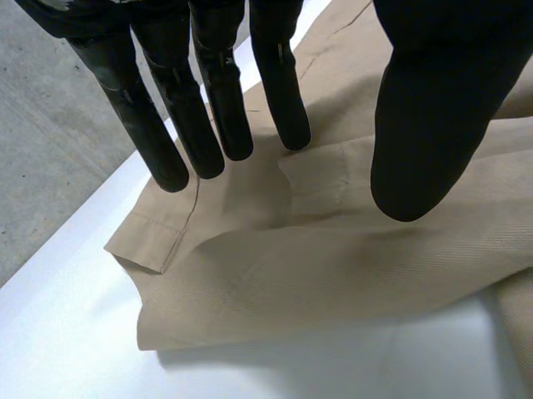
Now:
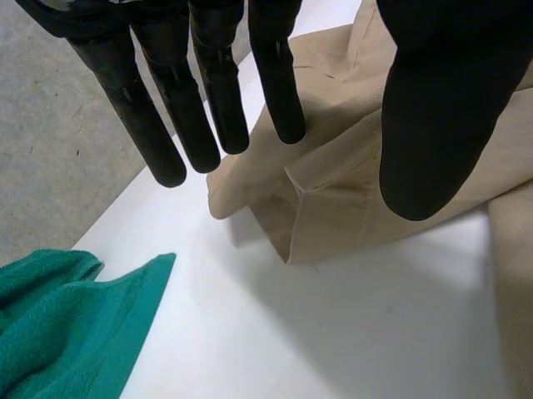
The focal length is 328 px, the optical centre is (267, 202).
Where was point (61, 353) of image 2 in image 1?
out of view
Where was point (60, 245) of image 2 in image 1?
out of view
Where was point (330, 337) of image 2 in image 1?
out of view
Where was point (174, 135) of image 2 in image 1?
[78, 209]
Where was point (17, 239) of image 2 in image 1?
out of view
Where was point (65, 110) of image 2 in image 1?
out of view
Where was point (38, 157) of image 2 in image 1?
out of view
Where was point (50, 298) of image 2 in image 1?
out of view
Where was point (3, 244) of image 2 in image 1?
out of view
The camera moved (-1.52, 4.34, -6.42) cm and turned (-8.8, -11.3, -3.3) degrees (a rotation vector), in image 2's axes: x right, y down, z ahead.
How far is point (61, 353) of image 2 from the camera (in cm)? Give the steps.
In image 1: out of view, so can't triangulate
Estimated depth ≈ 30.1 cm
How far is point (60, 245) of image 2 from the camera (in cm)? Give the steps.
In image 1: out of view, so can't triangulate
Estimated depth ≈ 58.1 cm
